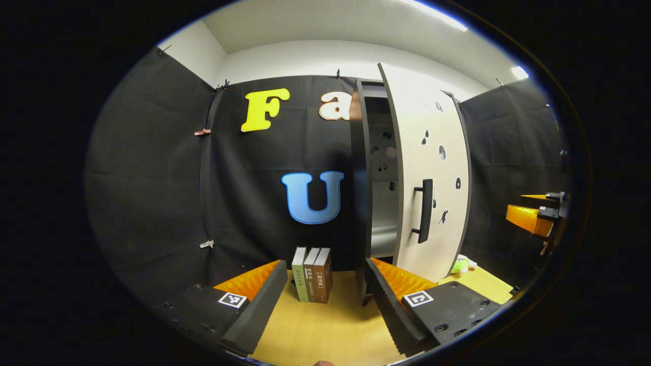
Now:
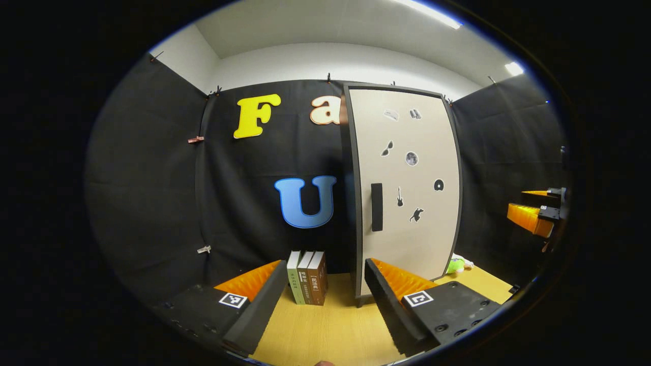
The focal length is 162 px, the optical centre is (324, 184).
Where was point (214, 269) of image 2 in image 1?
[217, 265]
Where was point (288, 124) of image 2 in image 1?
[297, 119]
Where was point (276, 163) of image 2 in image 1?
[283, 158]
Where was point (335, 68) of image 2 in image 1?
[344, 65]
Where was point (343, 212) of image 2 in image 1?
[350, 208]
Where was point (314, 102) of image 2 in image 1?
[323, 98]
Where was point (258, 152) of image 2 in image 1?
[266, 146]
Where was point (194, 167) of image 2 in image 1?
[200, 160]
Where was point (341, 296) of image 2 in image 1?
[345, 294]
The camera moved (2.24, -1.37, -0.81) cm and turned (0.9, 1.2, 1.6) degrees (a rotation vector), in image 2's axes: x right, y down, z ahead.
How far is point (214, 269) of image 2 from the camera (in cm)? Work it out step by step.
Match in image 1: (217, 265)
Lens distortion: too large to triangulate
Estimated depth ≈ 68.1 cm
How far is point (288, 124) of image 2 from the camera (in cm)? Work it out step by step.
Match in image 1: (297, 119)
Lens distortion: too large to triangulate
Estimated depth ≈ 84.2 cm
